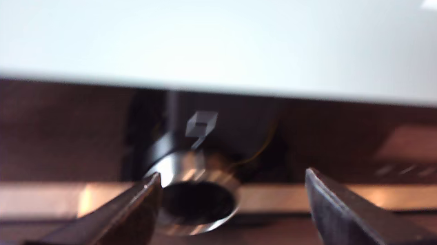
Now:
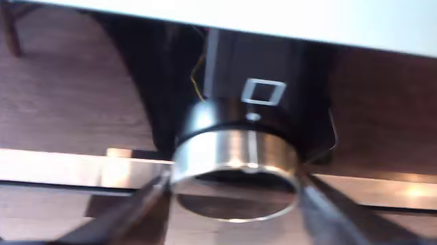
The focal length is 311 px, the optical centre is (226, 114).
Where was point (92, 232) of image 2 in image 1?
on the gripper
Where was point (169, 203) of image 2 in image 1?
on the gripper
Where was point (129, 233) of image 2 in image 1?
on the gripper
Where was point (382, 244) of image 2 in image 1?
on the gripper
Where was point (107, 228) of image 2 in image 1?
on the gripper
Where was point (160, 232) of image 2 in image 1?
on the gripper
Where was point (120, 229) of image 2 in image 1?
on the gripper
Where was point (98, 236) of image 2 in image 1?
on the gripper
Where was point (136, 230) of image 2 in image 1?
on the gripper
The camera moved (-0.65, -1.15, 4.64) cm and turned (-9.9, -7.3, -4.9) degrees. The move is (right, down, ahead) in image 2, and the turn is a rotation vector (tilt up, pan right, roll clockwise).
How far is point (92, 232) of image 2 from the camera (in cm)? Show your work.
In image 1: it moves with the camera, so can't triangulate
Estimated depth ≈ 8.4 cm
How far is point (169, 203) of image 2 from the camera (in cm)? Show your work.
In image 1: it moves with the camera, so can't triangulate
Estimated depth ≈ 12.6 cm
